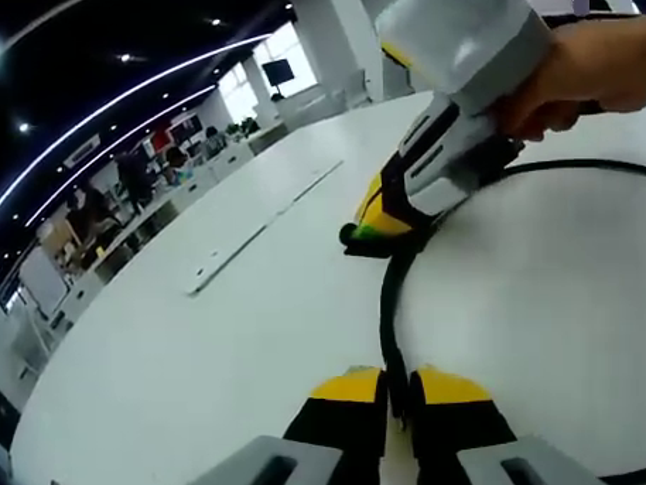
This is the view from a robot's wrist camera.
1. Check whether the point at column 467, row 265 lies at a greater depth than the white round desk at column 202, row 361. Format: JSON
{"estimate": false}
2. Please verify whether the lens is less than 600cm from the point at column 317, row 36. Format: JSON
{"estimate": true}
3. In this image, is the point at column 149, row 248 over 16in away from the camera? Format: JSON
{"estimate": true}
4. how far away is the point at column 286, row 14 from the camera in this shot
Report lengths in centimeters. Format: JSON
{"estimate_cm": 424.8}
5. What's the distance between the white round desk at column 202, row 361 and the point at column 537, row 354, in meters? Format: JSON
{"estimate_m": 0.225}
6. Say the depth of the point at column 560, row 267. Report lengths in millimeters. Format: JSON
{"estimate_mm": 120}
